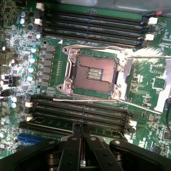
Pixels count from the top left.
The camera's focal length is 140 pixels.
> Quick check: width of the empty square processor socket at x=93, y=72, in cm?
Roughly 5.9 cm.
